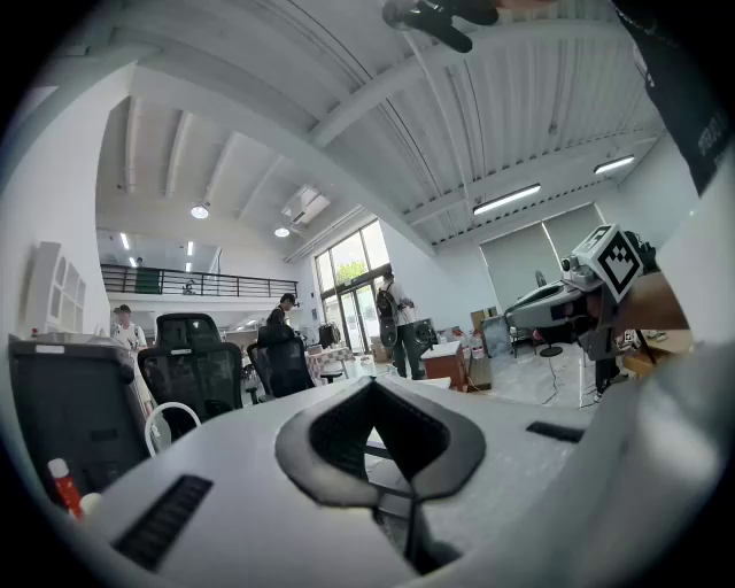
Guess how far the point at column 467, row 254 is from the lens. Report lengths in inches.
159.0 inches

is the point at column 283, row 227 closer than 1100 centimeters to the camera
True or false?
true

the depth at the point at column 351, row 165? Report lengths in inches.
60.1 inches

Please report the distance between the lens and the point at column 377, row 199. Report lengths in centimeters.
193.5 centimeters

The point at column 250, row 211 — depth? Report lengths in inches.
222.5 inches

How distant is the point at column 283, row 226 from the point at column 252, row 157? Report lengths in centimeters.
277.1 centimeters

